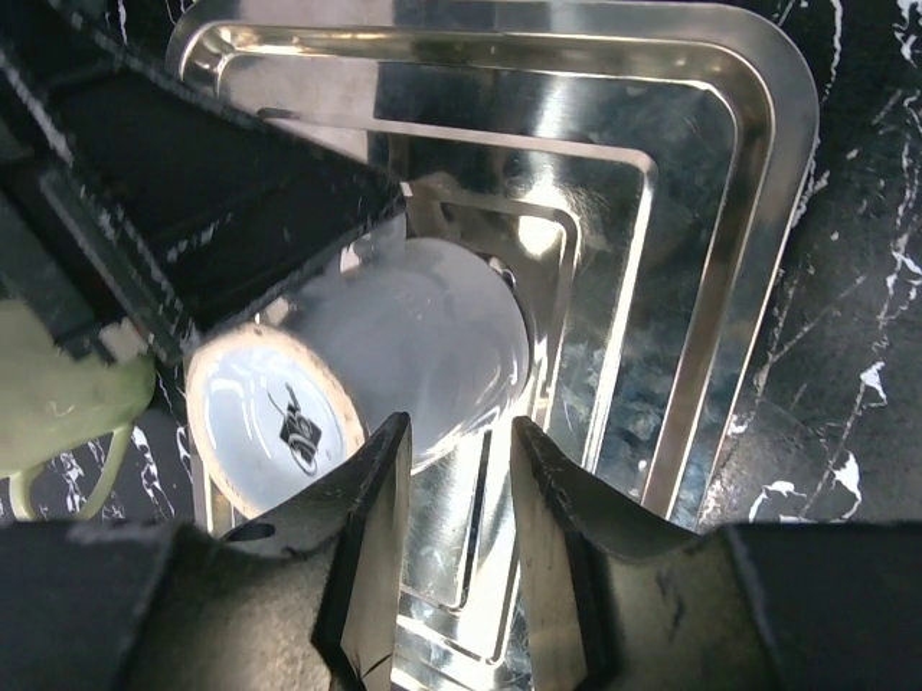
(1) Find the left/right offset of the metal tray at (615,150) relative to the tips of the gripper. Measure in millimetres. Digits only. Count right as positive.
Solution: 51
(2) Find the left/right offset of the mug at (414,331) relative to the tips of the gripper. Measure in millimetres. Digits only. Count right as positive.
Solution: -13
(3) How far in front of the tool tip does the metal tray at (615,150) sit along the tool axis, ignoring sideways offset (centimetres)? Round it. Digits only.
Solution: 9
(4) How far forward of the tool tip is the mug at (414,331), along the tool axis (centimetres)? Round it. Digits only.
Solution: 3
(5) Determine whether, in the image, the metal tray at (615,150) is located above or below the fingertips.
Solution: above
